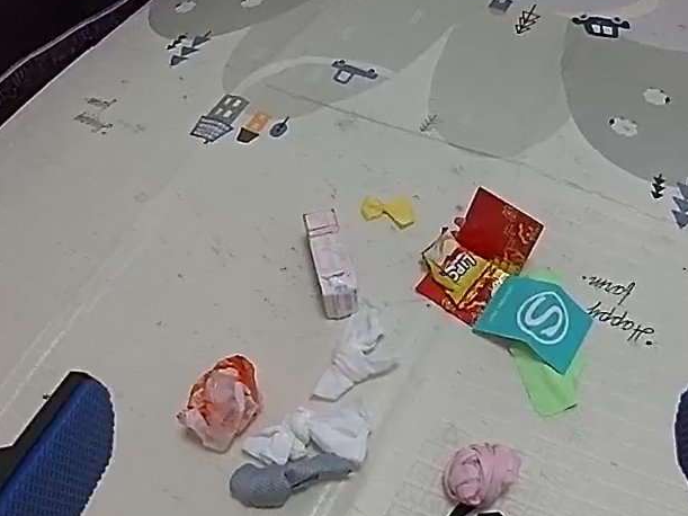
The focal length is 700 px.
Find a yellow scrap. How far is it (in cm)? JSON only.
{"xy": [386, 210], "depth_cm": 87.5}
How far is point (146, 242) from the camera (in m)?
0.84
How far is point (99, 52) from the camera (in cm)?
113.2
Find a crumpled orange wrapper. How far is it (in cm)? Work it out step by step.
Location: (223, 401)
Edge pixels: (198, 380), (253, 425)
Size in pixels = √((253 - 198)² + (425 - 380)²) = 71 px
Actual size ≈ 7.3 cm
Distance = focal length · actual size / size in pixels = 700 · 7.3 / 71 = 72.0 cm
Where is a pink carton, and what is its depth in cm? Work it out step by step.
Location: (330, 263)
Edge pixels: (319, 212), (345, 318)
Size in pixels = √((345 - 319)² + (318 - 212)²) = 109 px
Actual size ≈ 12.7 cm
Distance = focal length · actual size / size in pixels = 700 · 12.7 / 109 = 81.6 cm
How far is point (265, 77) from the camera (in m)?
1.06
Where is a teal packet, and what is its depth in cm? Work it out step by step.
Location: (542, 322)
Edge pixels: (492, 294), (582, 342)
Size in pixels = √((582 - 492)² + (342 - 294)²) = 102 px
Actual size ≈ 11.7 cm
Distance = focal length · actual size / size in pixels = 700 · 11.7 / 102 = 80.3 cm
